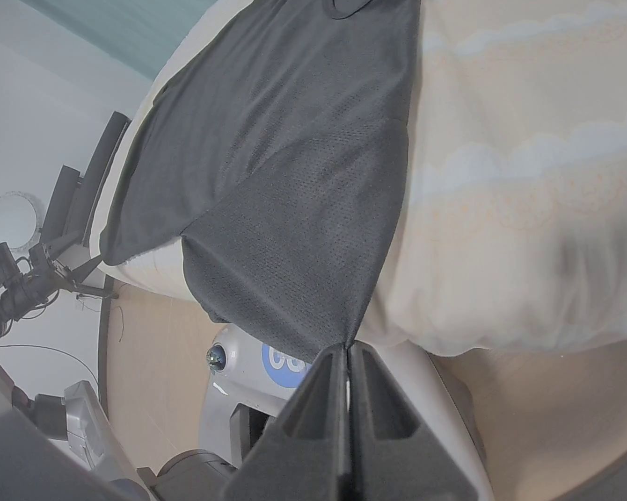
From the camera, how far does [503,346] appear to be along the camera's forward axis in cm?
8.5

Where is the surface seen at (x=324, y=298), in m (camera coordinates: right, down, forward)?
(0.004, 0.021, 0.104)

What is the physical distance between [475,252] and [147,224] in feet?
1.067

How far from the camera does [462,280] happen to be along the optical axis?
0.260 feet

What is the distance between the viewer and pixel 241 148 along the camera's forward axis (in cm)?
16.9

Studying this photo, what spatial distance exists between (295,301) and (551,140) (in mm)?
127

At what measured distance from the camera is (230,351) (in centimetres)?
38.3

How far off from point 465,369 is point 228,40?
70.0 cm

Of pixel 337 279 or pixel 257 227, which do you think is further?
pixel 257 227

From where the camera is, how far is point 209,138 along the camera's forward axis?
0.708 feet

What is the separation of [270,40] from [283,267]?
0.235 m

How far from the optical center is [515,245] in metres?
0.067

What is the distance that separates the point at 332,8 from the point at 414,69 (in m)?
0.133

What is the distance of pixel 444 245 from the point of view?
8.2cm

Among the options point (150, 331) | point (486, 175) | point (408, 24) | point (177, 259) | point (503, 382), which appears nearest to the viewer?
point (486, 175)

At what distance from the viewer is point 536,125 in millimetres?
63

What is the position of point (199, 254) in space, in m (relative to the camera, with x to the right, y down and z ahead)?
(-0.079, 0.004, 0.161)

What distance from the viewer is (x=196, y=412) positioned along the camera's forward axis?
2.881 feet

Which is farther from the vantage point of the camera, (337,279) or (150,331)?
(150,331)

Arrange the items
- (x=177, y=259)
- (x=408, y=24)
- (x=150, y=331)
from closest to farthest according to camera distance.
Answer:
1. (x=408, y=24)
2. (x=177, y=259)
3. (x=150, y=331)

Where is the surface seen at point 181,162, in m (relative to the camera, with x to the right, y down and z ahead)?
(-0.150, -0.094, 0.246)

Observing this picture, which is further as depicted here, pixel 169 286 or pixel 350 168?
pixel 169 286

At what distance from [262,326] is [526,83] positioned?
17.5 cm
